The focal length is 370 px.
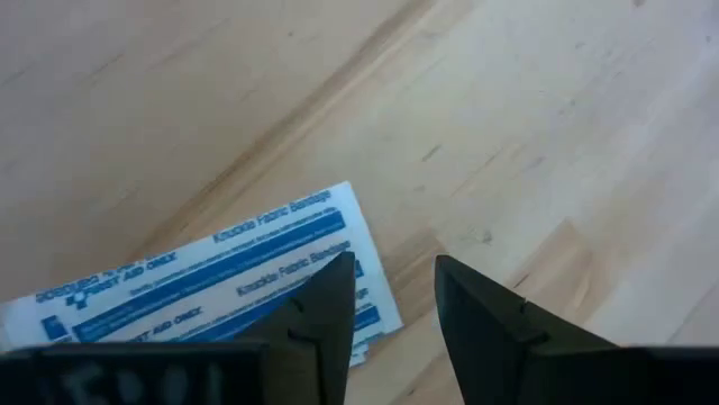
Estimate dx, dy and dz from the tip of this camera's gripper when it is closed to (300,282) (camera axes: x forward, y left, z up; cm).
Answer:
(0.9, 3.0, -0.6)

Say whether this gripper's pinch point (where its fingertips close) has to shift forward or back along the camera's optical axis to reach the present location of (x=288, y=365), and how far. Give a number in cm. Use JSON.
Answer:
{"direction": "back", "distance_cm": 6.4}

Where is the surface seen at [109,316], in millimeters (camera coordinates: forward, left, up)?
(104, 73, -32)

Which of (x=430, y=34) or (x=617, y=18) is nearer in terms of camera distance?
(x=430, y=34)

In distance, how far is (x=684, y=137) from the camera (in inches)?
6.30

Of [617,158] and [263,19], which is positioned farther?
[617,158]

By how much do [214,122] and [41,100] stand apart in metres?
0.044

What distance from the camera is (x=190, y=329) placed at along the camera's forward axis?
11.0 cm

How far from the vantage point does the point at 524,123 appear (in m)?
0.137

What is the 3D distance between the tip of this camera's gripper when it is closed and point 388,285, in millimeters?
20

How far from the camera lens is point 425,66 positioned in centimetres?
12.5

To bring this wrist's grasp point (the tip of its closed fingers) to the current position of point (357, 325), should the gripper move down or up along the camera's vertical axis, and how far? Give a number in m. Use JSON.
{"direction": "down", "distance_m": 0.022}

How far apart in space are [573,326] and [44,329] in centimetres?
13.1

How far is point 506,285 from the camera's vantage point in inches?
5.58

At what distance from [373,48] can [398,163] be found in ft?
0.127

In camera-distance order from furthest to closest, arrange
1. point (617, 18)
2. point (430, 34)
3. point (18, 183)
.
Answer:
point (617, 18) → point (430, 34) → point (18, 183)

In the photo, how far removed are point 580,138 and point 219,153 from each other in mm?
136

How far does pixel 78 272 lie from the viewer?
0.103 meters

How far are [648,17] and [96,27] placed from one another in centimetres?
20.0

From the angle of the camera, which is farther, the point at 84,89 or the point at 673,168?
the point at 673,168

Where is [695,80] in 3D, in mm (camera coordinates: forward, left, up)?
(159, -147, 55)

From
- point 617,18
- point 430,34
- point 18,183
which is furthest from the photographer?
point 617,18

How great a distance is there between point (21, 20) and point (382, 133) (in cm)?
10.2

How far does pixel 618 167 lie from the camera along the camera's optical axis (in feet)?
0.497

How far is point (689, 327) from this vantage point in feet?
0.563

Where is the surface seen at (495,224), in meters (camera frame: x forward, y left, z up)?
(0.138, -0.051, -0.007)

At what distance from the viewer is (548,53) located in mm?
138
